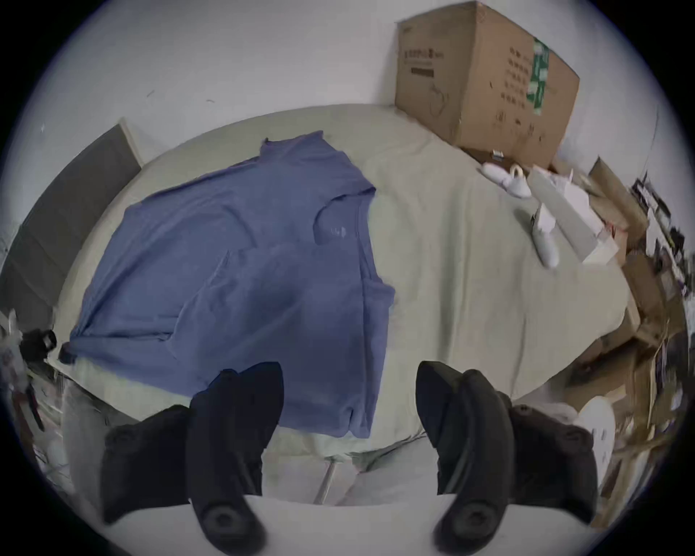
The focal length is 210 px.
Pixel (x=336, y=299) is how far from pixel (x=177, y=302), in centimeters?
~20.5 centimeters.
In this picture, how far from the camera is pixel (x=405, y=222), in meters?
~0.271 meters.
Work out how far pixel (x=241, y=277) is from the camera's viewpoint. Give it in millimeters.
~219 millimeters.
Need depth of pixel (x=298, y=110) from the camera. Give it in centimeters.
~69.9 centimeters.
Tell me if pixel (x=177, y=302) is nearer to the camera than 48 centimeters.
Yes.
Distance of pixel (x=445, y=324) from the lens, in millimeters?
~192 millimeters.
